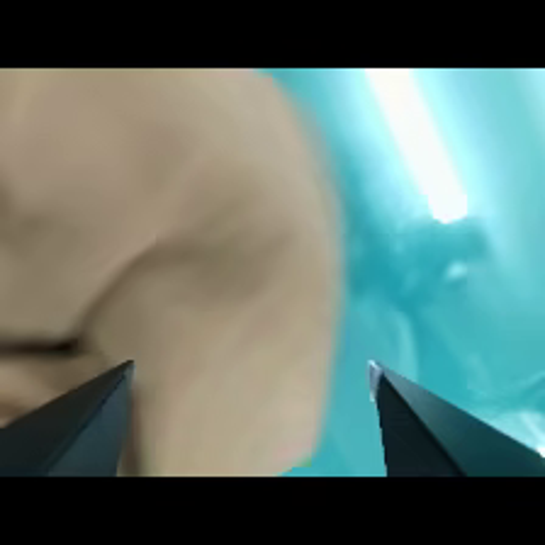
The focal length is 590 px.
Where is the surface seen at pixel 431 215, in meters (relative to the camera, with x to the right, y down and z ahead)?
(0.113, -0.043, 0.373)

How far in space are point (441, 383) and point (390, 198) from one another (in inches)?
5.07

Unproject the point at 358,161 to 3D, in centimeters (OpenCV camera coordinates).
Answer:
(6.4, -7.3, 35.7)

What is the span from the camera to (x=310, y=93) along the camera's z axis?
13.55 inches

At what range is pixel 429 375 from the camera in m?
0.386

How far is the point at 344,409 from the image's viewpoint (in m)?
0.365

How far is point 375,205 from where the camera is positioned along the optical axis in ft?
1.188

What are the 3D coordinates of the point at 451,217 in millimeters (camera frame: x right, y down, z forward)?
(127, -41, 376)

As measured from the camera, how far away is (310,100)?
34.4 cm

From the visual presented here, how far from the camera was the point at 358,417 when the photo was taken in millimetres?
370

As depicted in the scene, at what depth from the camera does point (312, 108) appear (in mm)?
345

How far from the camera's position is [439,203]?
14.68 inches

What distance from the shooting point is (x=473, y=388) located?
1.304ft
